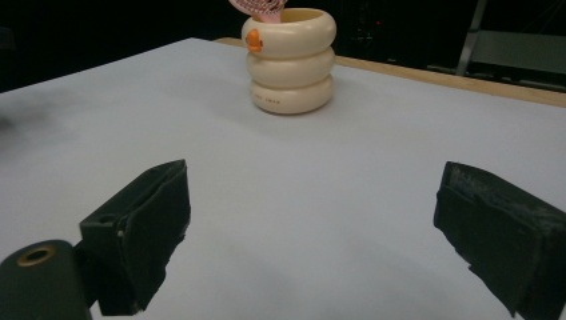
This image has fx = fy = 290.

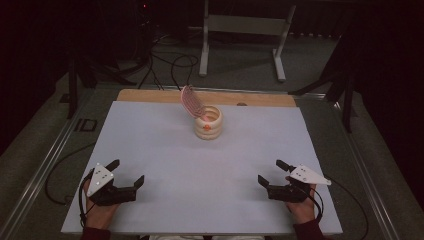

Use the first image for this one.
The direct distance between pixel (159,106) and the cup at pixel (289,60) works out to 0.190 m.
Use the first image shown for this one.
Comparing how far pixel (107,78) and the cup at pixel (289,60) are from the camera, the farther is pixel (107,78).
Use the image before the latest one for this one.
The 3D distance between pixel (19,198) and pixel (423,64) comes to 1.807 m.
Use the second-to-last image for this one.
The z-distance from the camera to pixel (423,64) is 1.626 m.
